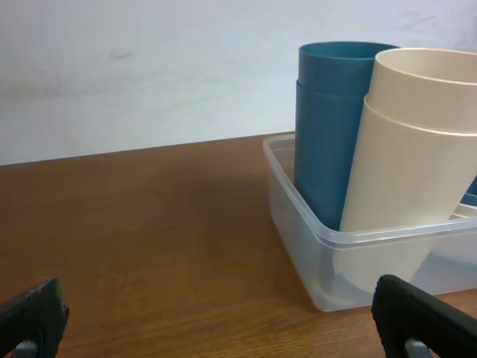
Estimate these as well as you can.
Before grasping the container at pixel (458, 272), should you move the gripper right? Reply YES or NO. YES
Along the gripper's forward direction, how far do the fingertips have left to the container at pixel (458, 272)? 14.3cm
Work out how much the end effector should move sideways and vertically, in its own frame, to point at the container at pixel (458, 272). right by 20.5cm, down by 12.2cm
